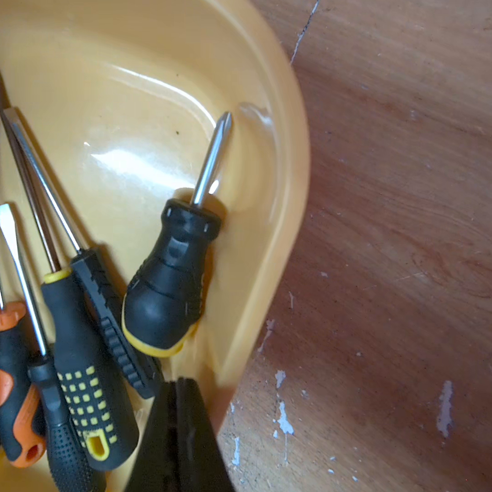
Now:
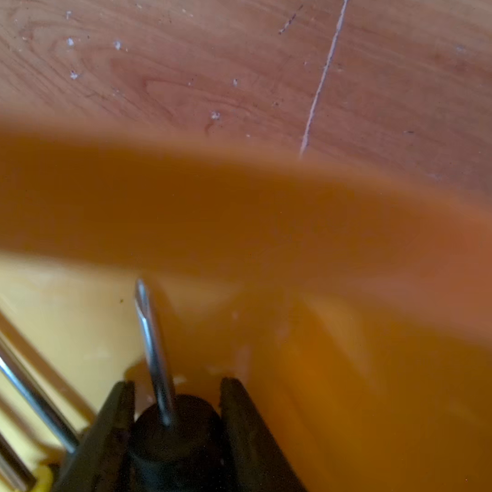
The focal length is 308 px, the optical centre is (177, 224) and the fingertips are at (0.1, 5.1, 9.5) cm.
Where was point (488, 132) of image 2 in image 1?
[379, 138]
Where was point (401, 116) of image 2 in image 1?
[324, 122]
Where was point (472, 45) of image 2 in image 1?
[371, 86]
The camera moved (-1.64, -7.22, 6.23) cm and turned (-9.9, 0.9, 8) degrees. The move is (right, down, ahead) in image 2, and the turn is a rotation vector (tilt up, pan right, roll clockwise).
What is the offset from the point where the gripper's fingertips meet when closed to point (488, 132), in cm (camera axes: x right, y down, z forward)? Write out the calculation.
Match in image 1: (379, 138)
Lens distortion: small
With the camera's turn undone = (379, 138) rotated by (9.9, -0.9, -8) degrees = (368, 49)
Disparity in x = 368 - 488 = -120 px
Pixels from centre = 368 - 177 = 191 px
Depth = (focal length * move right - pixels from centre * move ahead) / disparity = (308 * (-1.64) - 191 * 6.23) / (-120) = (-505.12 - 1189.93) / (-120) = -1695.05 / (-120) = 14.1 cm
Right of the camera ≈ 14.3 cm
Down from the camera ≈ -4.0 cm
Offset = (right, down, depth) - fingertips = (14.3, -4.0, 14.1) - (0.1, 5.1, 9.5) = (14.2, -9.1, 4.6) cm
Would the fingertips close on that exact spot? no
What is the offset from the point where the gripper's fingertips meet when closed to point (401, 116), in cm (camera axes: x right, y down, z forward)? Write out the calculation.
Match in image 1: (324, 122)
Lens distortion: small
With the camera's turn undone = (324, 122) rotated by (9.9, -0.9, -8) degrees = (309, 38)
Disparity in x = 309 - 401 = -92 px
Pixels from centre = 309 - 177 = 132 px
Depth = (focal length * move right - pixels from centre * move ahead) / disparity = (308 * (-1.64) - 132 * 6.23) / (-92) = (-505.12 - 822.36) / (-92) = -1327.48 / (-92) = 14.4 cm
Right of the camera ≈ 10.5 cm
Down from the camera ≈ -4.8 cm
Offset = (right, down, depth) - fingertips = (10.5, -4.8, 14.4) - (0.1, 5.1, 9.5) = (10.4, -9.9, 4.9) cm
Would the fingertips close on that exact spot? no
